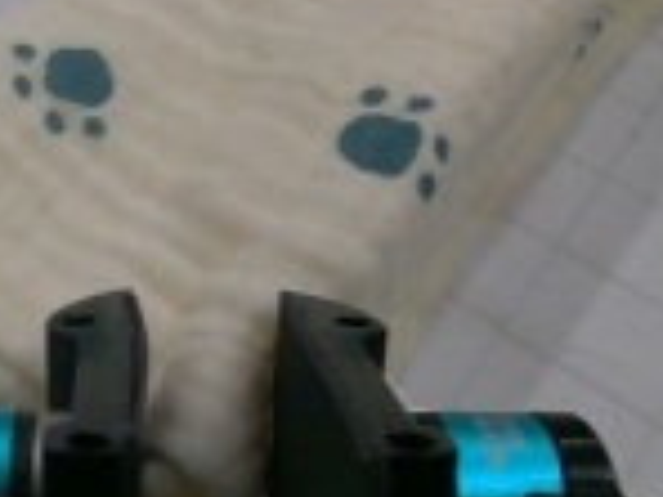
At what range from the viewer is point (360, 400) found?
0.080m

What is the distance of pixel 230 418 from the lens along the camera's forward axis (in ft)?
0.312

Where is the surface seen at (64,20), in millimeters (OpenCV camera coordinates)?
(-35, -30, 126)

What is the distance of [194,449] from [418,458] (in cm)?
2.8

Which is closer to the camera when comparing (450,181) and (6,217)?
(6,217)

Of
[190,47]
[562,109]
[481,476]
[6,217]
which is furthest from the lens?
[562,109]

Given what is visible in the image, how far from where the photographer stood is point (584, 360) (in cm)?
14.9

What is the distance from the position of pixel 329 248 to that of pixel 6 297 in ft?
0.119

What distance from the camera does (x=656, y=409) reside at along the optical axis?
146 mm

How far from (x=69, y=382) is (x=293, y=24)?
0.226 ft

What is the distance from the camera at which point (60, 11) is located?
0.127 metres

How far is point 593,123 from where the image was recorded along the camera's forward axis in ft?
0.603

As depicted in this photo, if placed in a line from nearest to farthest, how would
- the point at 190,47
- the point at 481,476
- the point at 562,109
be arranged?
1. the point at 481,476
2. the point at 190,47
3. the point at 562,109

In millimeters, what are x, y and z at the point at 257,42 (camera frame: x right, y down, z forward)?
(-10, -27, 131)

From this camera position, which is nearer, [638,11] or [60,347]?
[60,347]

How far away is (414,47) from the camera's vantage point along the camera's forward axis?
0.451 feet

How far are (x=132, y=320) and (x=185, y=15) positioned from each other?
56mm

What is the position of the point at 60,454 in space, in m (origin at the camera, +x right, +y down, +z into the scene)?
(-0.020, 0.015, 0.067)

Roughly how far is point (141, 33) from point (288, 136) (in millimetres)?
25

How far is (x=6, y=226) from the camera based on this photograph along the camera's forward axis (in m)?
0.099

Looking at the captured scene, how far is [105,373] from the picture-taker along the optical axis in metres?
0.078

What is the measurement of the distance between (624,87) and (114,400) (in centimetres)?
14.2
